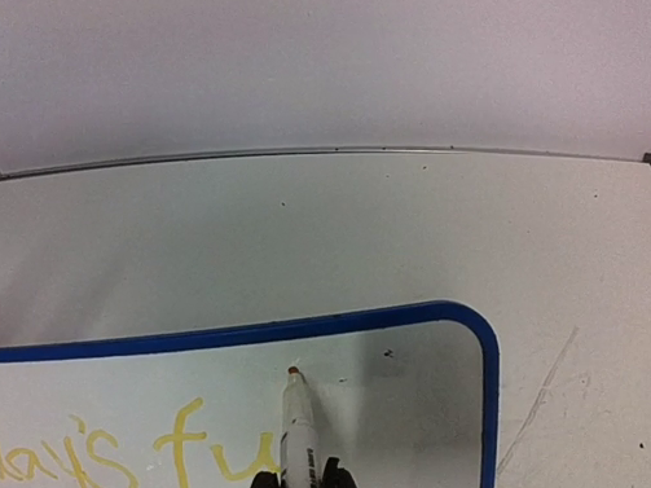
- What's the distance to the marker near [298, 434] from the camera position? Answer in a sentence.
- In this image, the depth of the marker near [298, 434] is roughly 0.103m.
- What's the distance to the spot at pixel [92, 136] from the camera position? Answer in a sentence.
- In this image, the depth of the spot at pixel [92, 136] is roughly 0.660m.
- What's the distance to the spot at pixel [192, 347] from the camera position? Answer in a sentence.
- In this image, the depth of the spot at pixel [192, 347] is roughly 0.137m.
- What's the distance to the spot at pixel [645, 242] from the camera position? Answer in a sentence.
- In this image, the depth of the spot at pixel [645, 242] is roughly 0.387m.
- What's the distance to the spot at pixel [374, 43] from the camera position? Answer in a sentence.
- In this image, the depth of the spot at pixel [374, 43] is roughly 0.489m.
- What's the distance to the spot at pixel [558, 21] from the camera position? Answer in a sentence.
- In this image, the depth of the spot at pixel [558, 21] is roughly 0.418m.
